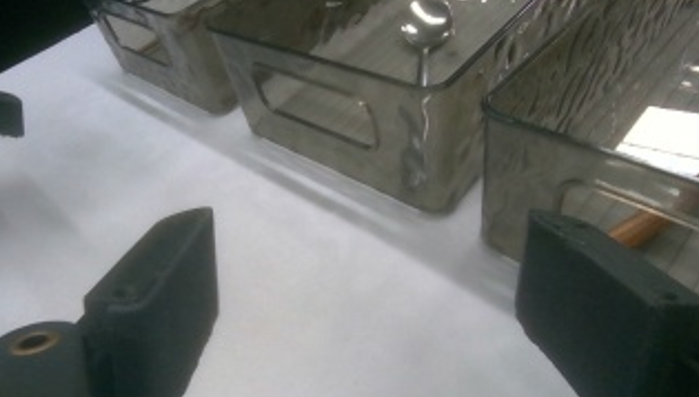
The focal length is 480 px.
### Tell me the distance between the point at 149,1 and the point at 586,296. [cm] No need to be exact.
Around 44 centimeters, point to point.

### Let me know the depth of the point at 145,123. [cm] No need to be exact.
Its depth is about 35 centimeters.

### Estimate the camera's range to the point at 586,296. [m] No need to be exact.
Around 0.08 meters.

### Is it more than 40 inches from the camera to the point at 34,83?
no

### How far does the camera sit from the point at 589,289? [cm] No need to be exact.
Approximately 8 centimeters.

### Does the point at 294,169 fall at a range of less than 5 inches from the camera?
no

